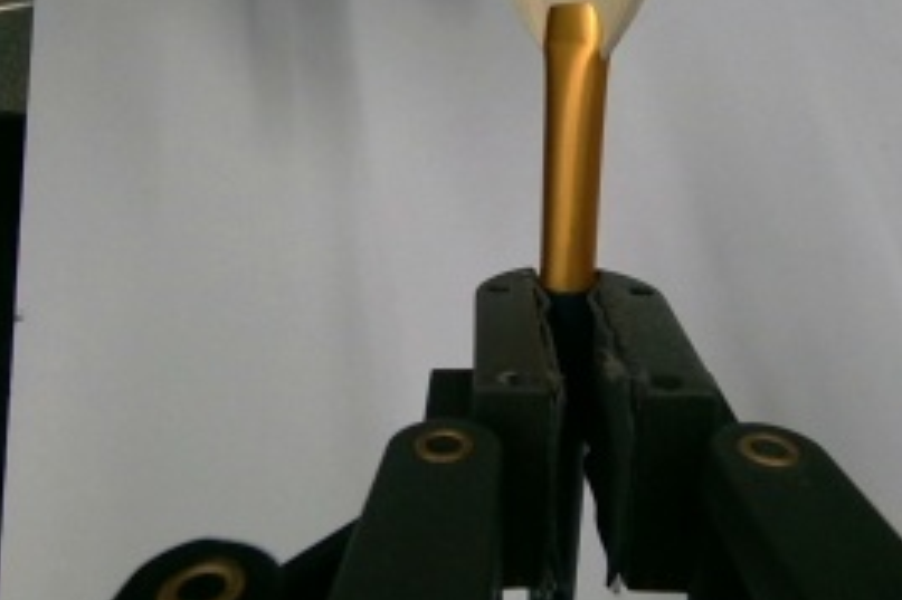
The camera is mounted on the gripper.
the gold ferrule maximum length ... 0.036m
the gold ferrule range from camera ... 0.089m
